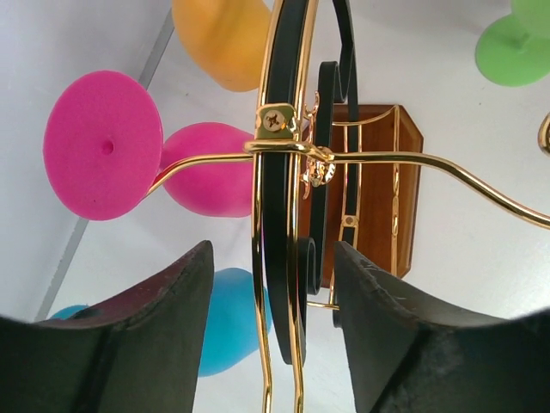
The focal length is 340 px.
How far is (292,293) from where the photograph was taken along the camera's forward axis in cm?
13.1

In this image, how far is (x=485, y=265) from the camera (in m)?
0.351

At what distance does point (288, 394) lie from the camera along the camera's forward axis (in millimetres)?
426

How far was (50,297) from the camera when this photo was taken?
0.577 metres

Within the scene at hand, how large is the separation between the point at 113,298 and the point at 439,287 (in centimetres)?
36.3

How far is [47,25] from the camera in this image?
37.7 centimetres

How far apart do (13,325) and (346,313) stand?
10.0 centimetres

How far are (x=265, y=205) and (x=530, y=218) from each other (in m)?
0.093

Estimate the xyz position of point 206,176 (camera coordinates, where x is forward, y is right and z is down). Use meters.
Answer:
(0.240, -0.051, -0.022)

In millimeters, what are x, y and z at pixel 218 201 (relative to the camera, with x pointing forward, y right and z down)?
(260, -46, -4)

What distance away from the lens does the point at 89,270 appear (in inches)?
21.37

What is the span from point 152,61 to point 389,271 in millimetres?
450

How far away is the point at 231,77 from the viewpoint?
298 mm

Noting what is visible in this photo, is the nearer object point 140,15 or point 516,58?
point 516,58

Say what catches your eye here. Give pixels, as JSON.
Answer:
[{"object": "blue wine glass", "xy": [228, 318]}]

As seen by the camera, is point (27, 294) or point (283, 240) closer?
point (283, 240)

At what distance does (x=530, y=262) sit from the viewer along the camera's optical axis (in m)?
0.337

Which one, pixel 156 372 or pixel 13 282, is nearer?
pixel 156 372
